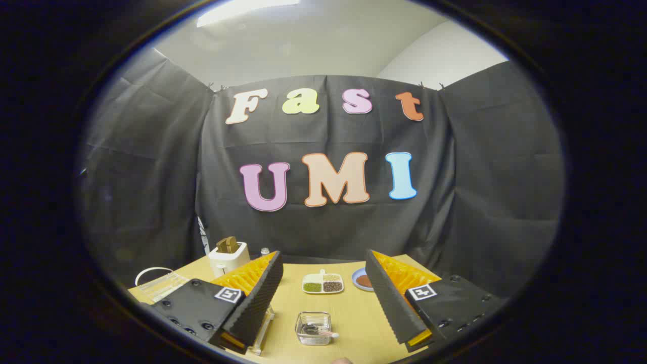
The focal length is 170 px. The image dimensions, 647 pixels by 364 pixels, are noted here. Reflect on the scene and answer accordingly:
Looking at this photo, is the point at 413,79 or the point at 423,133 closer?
the point at 423,133

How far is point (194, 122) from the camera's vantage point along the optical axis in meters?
0.784

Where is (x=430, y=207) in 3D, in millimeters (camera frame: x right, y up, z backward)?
(618, -129, -841)

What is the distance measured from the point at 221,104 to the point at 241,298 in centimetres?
137.2

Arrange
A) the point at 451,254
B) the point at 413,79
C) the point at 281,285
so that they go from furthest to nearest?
the point at 413,79
the point at 451,254
the point at 281,285

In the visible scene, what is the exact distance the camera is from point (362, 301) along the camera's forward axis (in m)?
0.421

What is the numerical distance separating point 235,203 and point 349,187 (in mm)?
678

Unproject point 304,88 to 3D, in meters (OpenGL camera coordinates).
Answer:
(-0.157, 0.798, -0.946)

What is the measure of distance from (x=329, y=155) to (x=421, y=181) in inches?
22.15

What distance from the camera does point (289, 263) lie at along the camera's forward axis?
862 mm

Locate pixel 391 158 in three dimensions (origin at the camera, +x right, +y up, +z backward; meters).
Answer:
(0.376, 0.199, -0.886)

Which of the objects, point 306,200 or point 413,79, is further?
point 413,79

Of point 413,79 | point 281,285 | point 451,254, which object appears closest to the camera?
point 281,285

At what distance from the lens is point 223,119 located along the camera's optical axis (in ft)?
2.958

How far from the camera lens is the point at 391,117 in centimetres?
91.0

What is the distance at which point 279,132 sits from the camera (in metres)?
0.921

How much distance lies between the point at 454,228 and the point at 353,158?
32.97 inches

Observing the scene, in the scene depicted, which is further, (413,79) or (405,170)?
(413,79)

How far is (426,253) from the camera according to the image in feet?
2.662

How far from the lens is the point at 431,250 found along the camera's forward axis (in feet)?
2.644

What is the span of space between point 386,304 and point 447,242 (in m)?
1.117

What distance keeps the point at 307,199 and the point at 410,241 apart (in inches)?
25.98

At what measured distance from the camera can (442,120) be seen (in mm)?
851
